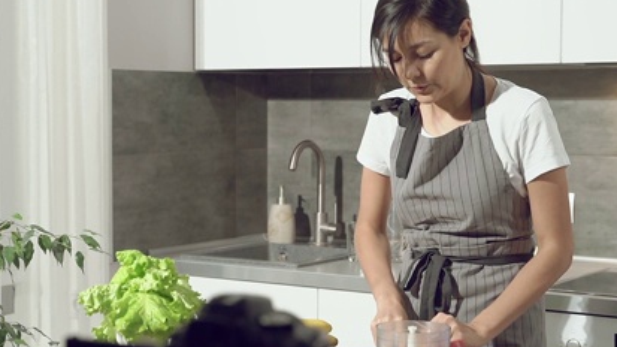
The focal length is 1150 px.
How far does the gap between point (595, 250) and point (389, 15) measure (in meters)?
1.72

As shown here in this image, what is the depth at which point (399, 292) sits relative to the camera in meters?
2.21

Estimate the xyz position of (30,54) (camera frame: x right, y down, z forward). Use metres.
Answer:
(-0.77, -0.33, 3.18)

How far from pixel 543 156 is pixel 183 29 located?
6.35 ft

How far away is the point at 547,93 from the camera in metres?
3.57

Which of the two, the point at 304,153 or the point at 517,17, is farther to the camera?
the point at 304,153

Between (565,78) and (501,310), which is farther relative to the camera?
(565,78)

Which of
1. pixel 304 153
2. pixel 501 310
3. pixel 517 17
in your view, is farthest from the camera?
pixel 304 153

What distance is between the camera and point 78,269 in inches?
131

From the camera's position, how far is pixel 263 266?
3383 millimetres

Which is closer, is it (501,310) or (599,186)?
(501,310)

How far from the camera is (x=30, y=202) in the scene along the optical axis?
3.20 meters

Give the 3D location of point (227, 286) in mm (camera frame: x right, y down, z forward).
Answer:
(-239, 334, 3390)

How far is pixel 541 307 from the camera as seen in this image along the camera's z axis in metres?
2.34

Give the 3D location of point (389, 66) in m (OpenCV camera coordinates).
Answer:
(0.15, -0.20, 2.18)

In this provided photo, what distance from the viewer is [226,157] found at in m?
4.02

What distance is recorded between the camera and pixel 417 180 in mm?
2286

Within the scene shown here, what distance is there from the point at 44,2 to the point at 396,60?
1455 millimetres

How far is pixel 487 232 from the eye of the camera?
88.5 inches

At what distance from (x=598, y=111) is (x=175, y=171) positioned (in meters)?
1.36

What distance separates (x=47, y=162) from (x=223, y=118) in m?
0.90

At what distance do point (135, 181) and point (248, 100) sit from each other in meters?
0.65

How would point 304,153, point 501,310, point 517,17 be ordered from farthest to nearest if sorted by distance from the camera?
1. point 304,153
2. point 517,17
3. point 501,310
